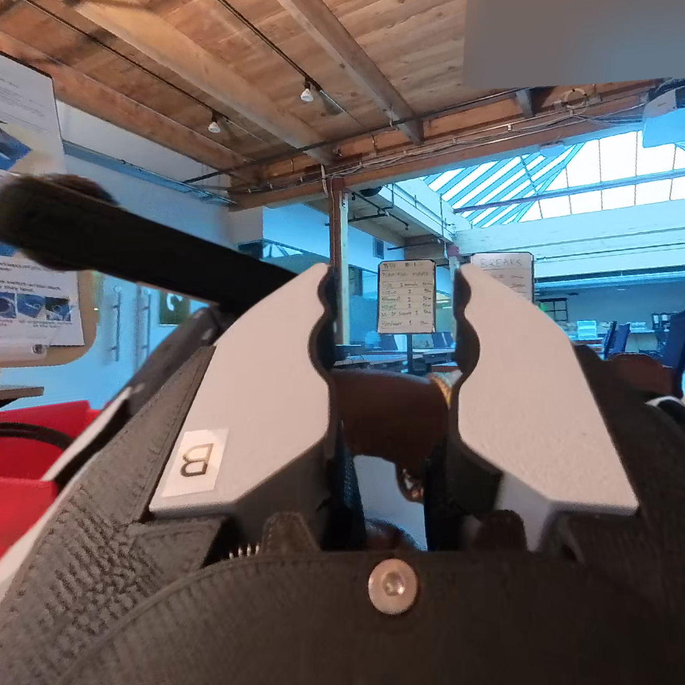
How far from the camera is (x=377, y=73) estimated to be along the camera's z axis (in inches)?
144.17

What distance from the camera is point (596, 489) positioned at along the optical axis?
0.202 feet

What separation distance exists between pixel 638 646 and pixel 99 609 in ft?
0.204

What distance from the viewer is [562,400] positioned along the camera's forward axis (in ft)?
0.247

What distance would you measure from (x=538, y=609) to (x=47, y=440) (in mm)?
471

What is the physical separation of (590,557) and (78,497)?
0.244ft

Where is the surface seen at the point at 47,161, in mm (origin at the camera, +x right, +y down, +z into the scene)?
(-403, -261, 620)

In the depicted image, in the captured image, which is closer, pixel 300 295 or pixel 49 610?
pixel 49 610

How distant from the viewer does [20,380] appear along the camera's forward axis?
4384 millimetres

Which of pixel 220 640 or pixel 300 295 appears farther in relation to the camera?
pixel 300 295

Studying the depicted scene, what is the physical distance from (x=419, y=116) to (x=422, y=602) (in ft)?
14.749

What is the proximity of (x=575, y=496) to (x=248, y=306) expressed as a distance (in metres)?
0.150

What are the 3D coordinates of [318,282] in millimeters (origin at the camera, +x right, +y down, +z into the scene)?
(-5, -18, 115)

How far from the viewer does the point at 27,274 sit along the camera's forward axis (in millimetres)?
565

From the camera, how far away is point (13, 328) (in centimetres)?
54.0

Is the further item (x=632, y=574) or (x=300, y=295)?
(x=300, y=295)

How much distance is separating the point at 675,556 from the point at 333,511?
0.120m

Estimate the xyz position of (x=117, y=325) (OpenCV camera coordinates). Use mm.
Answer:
(-2435, -255, 5045)

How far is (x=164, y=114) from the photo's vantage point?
4.668m

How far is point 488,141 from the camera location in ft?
13.708

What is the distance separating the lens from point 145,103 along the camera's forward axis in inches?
176.23
